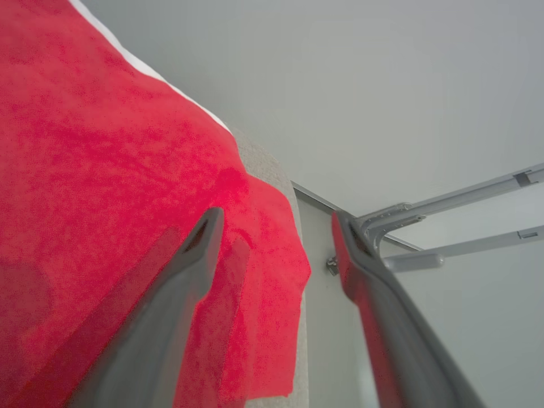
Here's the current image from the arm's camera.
Along the viewing direction, how far away is the spot at 307,117?
=> 0.546 m
Which of these is closer to the viewer: the spot at 364,216 or the spot at 510,51?
=> The spot at 510,51
Tell me the distance from the camera to the spot at 237,64.
=> 0.451 m
Camera distance of the spot at 406,190?
=> 0.741 m
If I'm looking through this camera, how far away is the spot at 455,171?
=> 0.651 m
Distance from camera to the spot at 287,143: does it exceed 0.3 m? (yes/no)
=> Yes
Distance from the spot at 364,216 to the spot at 510,51?
=> 0.534 m
